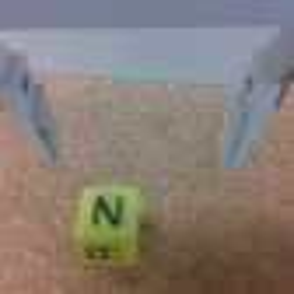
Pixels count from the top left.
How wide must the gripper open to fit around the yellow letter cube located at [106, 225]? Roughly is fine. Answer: 4 cm
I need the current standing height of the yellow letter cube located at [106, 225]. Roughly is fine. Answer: 3 cm
